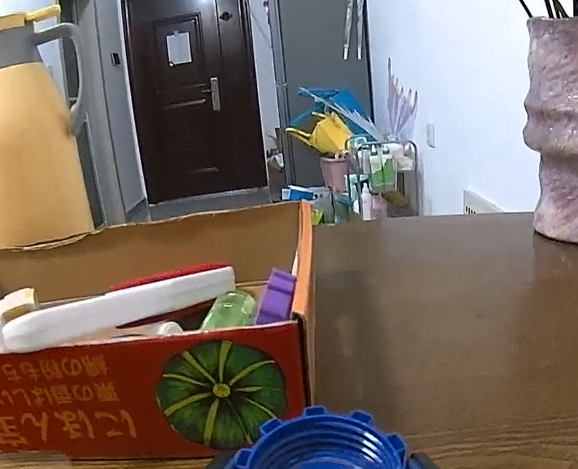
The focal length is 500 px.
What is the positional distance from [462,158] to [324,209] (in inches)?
50.91

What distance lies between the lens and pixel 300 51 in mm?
2843

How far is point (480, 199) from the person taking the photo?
1334 millimetres

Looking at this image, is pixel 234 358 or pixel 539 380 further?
pixel 539 380

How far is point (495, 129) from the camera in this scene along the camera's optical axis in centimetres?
121.9

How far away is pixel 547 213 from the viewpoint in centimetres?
49.0

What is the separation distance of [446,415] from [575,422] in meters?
0.069

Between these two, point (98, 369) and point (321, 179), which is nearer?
point (98, 369)

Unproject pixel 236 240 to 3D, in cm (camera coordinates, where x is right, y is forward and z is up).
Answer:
(-4.4, 42.1, -0.4)

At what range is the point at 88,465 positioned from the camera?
223 millimetres

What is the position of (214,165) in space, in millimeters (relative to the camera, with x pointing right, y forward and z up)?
(-688, 4625, 648)

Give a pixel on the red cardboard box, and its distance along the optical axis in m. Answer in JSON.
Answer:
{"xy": [72, 398], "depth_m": 0.211}

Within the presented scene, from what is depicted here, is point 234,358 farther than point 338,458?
Yes

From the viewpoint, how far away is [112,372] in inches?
8.09

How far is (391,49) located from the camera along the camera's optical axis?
2283 mm

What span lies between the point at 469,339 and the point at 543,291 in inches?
4.17

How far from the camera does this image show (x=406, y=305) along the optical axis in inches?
14.28

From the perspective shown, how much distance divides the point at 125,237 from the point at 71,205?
0.417 ft
